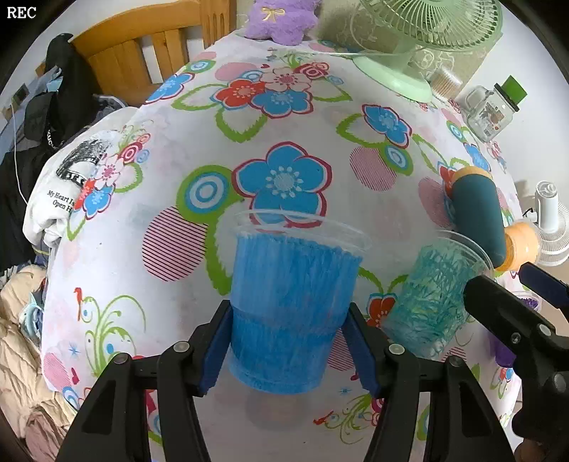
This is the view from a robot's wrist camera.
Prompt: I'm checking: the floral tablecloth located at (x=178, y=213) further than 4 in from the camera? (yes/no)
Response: yes

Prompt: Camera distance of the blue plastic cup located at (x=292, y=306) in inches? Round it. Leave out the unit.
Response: 3

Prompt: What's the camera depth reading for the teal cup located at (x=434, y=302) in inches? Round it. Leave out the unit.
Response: 4

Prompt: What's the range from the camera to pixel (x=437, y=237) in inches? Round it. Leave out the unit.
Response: 7

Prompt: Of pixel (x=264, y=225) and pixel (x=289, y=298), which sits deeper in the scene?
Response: pixel (x=264, y=225)

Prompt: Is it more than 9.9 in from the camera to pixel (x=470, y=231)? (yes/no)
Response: no

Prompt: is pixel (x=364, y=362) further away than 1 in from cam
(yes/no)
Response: yes

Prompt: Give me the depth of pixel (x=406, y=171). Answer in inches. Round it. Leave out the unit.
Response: 8

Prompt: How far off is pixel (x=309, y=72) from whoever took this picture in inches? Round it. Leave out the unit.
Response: 10

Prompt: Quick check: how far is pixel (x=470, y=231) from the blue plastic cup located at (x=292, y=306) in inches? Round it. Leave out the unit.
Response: 8

